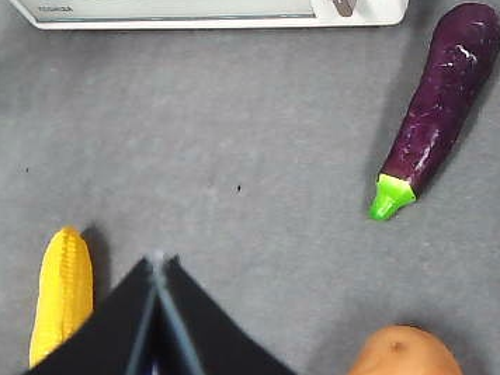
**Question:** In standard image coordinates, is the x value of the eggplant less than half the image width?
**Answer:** no

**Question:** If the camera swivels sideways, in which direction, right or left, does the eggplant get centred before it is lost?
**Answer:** right

